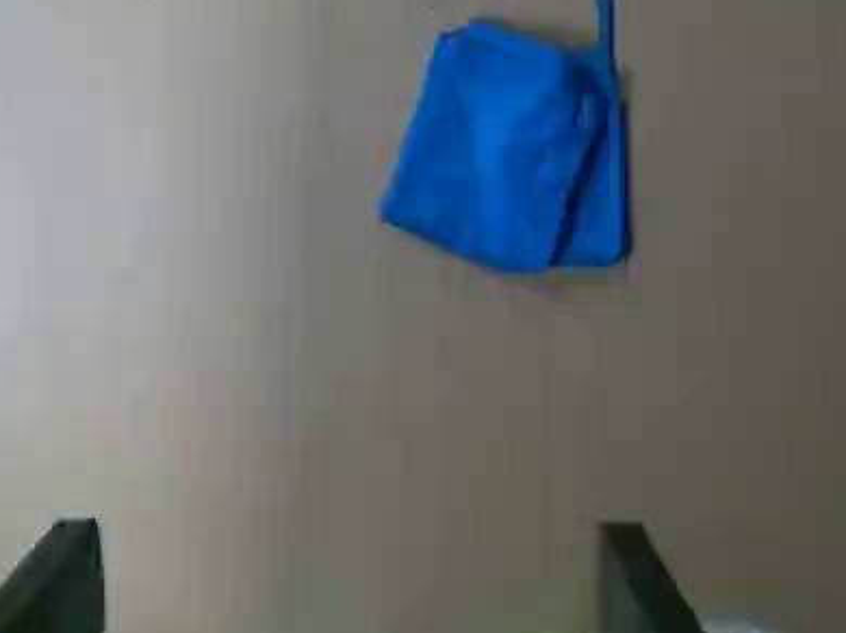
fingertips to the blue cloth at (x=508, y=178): 41.3cm
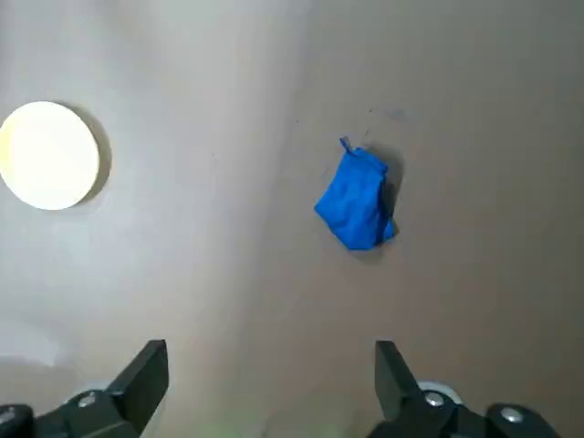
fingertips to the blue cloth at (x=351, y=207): 44.6cm
